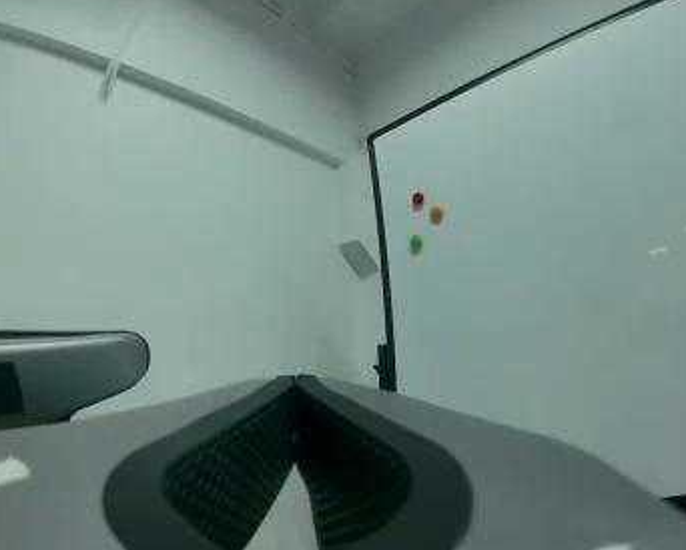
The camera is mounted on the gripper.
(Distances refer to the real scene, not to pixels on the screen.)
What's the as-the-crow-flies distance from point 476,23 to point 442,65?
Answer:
304 mm
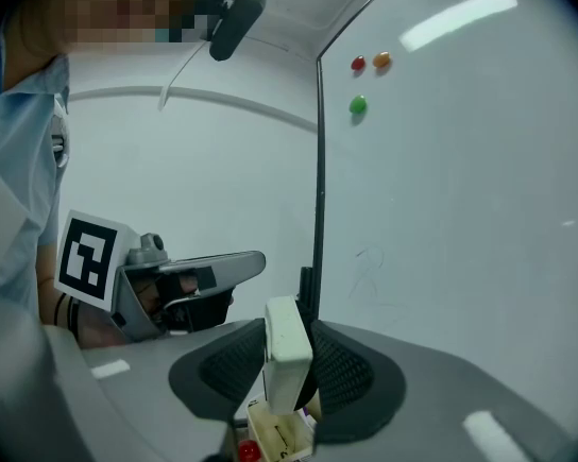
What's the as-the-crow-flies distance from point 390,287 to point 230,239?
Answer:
749 mm
